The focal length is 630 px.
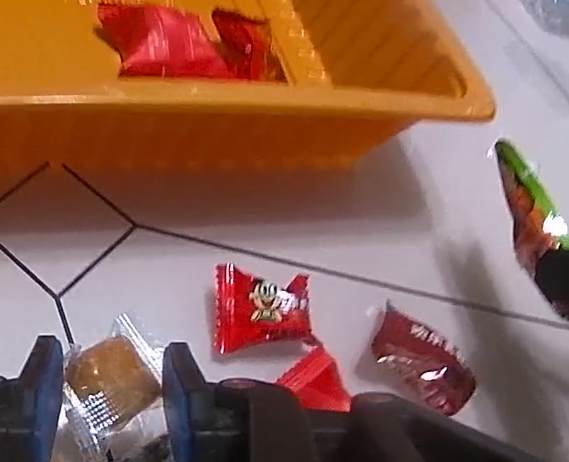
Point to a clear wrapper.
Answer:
[113,372]

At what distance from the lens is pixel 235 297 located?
0.223m

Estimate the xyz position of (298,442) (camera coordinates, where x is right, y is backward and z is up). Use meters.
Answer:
(0.003, -0.087, -0.030)

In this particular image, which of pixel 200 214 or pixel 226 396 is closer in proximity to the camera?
pixel 226 396

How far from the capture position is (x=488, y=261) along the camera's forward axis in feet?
1.000

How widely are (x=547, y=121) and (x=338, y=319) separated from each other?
24.0 centimetres

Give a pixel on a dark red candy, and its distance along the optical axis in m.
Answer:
(421, 359), 0.239 m

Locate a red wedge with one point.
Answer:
(317, 381)

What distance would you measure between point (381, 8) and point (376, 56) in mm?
25

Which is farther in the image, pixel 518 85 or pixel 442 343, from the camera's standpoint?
pixel 518 85

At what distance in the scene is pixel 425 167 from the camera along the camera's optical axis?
0.324 m

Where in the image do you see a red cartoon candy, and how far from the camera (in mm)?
(259, 313), 222 mm

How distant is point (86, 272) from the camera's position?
22.2 centimetres

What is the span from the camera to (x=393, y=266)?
0.279 m

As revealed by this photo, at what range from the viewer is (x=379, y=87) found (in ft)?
0.991

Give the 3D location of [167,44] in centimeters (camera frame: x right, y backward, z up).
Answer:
(-4.7, -25.1, 7.7)

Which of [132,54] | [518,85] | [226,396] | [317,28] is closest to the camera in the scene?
[226,396]

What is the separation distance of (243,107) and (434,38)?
120 millimetres

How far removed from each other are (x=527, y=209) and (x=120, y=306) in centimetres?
15.9

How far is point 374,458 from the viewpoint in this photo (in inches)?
3.42

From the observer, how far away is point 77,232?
23.0cm

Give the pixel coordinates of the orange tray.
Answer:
(122, 101)
